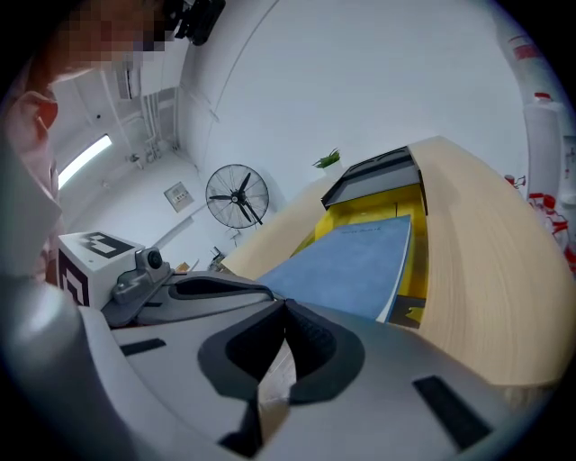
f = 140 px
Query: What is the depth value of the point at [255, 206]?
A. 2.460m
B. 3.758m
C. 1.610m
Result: C
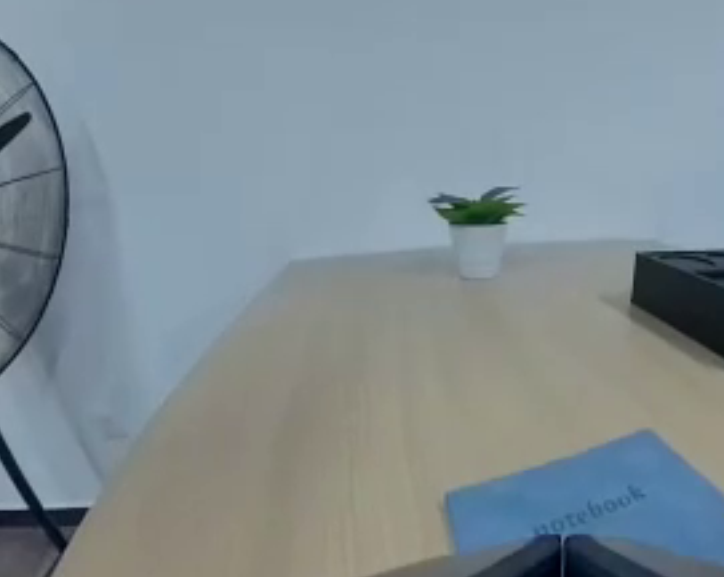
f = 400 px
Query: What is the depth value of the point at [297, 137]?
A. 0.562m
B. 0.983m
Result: B
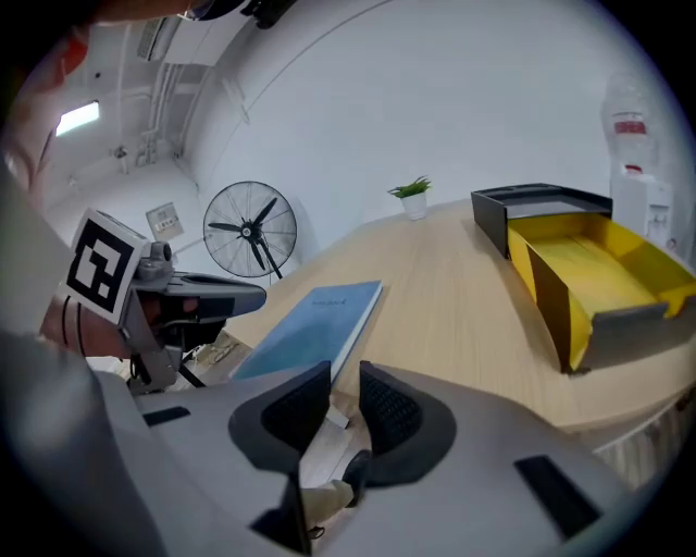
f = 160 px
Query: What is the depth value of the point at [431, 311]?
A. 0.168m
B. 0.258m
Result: A
